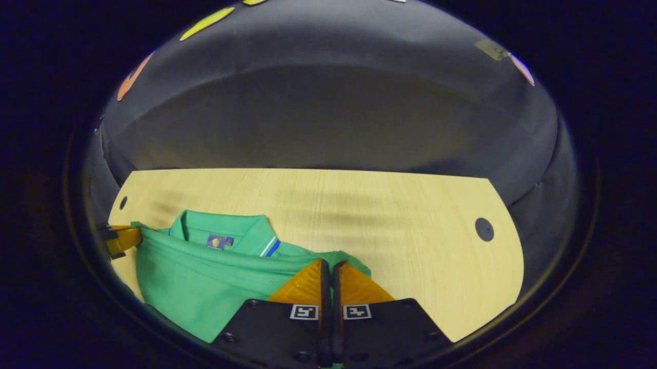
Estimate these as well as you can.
Relative to the camera, the spot at pixel column 378, row 73 sits at a depth of 5.3 inches.
From the camera's viewpoint, the closer of the spot at pixel column 371, row 131 and the spot at pixel column 340, row 301 is the spot at pixel column 340, row 301.
Of the spot at pixel column 282, row 91 and the spot at pixel column 330, row 64, the camera is closer to the spot at pixel column 330, row 64.
